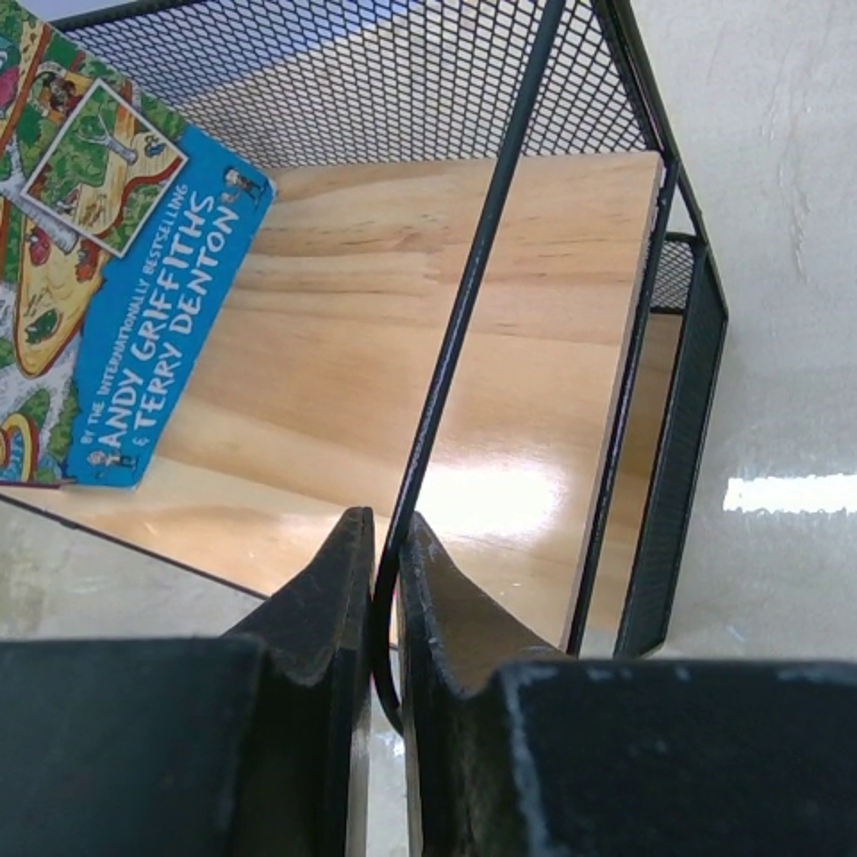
Is the wooden board at pixel (290, 432) on the gripper's line, within 1.2 inches?
A. Yes B. No

B

How far does the arm still need to advance before the fingertips are even with the wooden board at pixel (290, 432)?
A. 2.8 inches B. 1.3 inches

A

